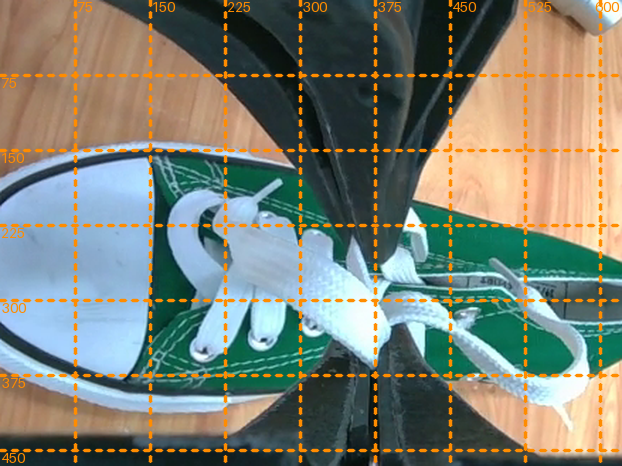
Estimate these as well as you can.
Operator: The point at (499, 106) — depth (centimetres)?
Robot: 30.2 centimetres
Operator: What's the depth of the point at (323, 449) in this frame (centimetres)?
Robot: 7.3 centimetres
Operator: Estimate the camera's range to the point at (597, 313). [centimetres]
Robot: 22.4 centimetres
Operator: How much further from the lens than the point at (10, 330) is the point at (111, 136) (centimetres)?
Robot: 6.0 centimetres
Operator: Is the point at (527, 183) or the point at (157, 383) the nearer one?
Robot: The point at (157, 383)
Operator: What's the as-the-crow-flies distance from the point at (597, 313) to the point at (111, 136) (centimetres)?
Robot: 19.7 centimetres
